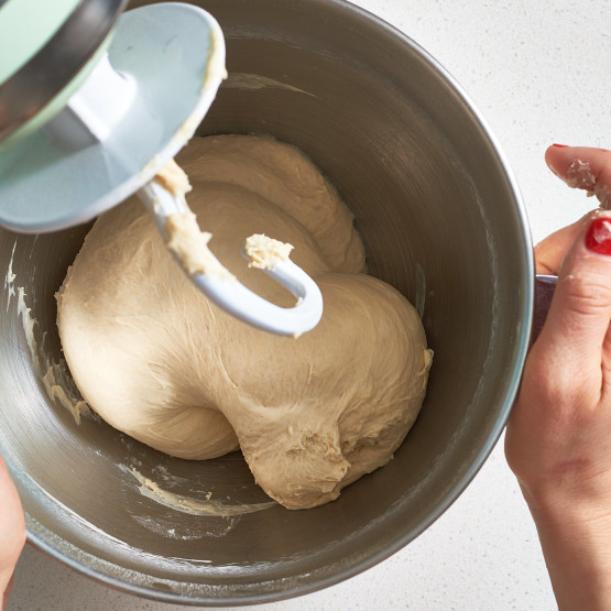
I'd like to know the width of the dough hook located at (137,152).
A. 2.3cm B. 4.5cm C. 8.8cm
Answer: C
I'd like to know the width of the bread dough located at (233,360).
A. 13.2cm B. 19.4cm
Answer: A
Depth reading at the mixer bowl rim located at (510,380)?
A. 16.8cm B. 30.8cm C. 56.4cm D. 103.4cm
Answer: B
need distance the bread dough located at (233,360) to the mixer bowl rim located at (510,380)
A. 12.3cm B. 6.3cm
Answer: A
